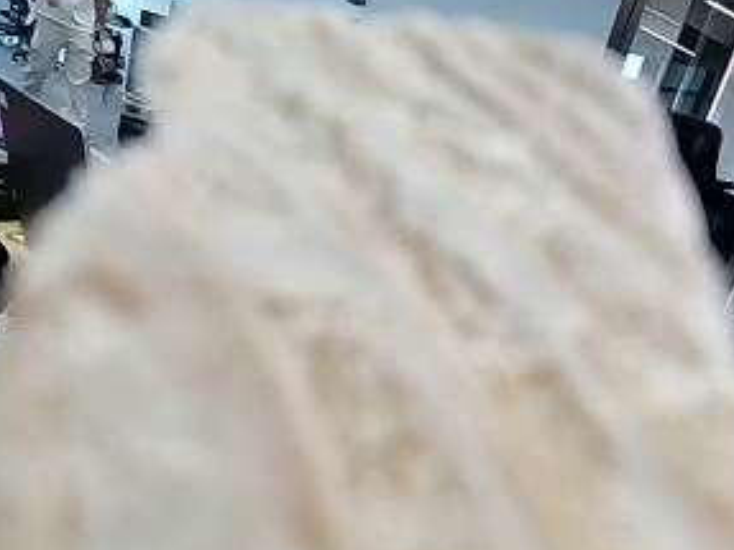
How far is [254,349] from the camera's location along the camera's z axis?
7.7cm

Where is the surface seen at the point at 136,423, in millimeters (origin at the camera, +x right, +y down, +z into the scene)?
(-22, 14, 74)

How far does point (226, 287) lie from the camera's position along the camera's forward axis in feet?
0.27

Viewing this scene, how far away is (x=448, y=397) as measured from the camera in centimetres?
7.5

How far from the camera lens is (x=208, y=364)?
0.250 ft

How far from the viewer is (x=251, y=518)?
6.8cm

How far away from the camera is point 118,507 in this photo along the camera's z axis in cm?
7.0

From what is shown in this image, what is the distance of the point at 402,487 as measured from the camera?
0.227 ft

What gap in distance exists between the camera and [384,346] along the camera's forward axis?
0.08m

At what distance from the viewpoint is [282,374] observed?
0.07 meters
